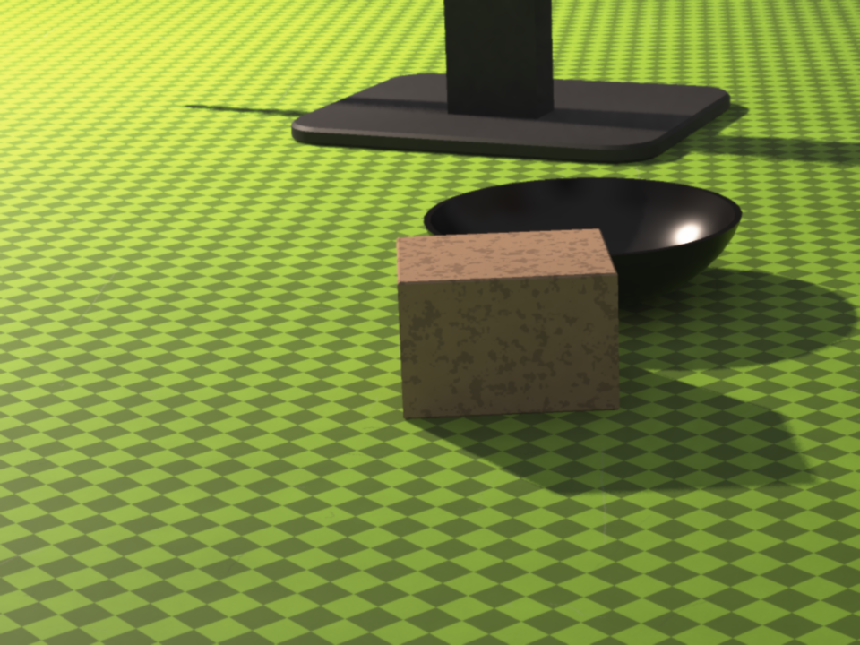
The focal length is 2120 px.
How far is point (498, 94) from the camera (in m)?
1.185
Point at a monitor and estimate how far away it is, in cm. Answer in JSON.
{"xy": [511, 100], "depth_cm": 118.3}
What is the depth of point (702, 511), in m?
0.656
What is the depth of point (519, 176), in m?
1.092
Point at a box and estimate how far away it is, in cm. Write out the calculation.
Location: (507, 323)
Opposite edges: (400, 328), (617, 318)
Span in pixels = sqrt((617 - 400)**2 + (328 - 318)**2) = 217 px
Real span ~ 7.6 cm
Depth = focal length * real span / span in pixels = 2120 * 7.6 / 217 = 74.2 cm
